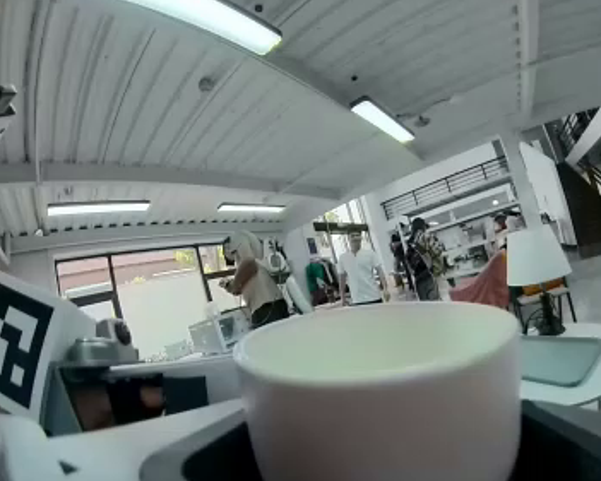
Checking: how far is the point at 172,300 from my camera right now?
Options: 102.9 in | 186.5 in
186.5 in

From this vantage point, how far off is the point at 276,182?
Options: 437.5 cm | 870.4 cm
437.5 cm

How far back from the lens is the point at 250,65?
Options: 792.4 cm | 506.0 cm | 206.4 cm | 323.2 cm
206.4 cm

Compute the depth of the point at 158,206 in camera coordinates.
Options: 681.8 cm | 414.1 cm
414.1 cm

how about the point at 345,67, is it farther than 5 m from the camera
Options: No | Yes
No

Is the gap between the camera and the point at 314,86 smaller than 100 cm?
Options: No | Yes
No

